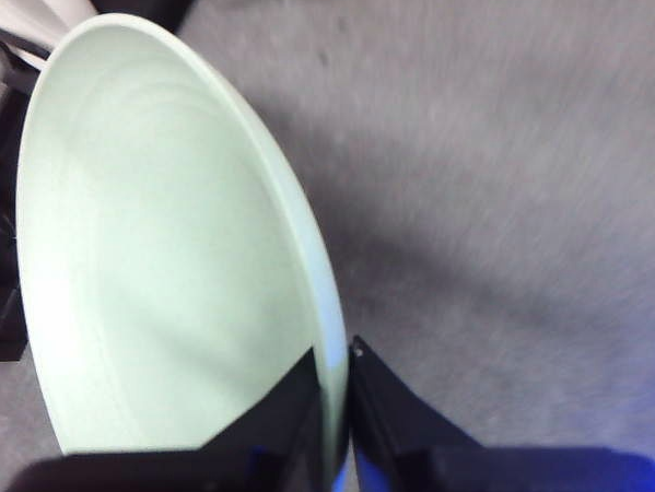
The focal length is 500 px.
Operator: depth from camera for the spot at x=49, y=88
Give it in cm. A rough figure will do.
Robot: Around 18cm
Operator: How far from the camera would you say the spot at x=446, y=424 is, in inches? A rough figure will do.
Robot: Around 3in
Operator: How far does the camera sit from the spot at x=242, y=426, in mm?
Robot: Around 85mm
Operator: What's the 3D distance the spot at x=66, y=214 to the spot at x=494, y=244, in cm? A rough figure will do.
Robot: Around 20cm
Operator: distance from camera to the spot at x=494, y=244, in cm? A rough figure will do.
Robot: Around 25cm
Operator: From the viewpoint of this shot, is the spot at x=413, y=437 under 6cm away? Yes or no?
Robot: No
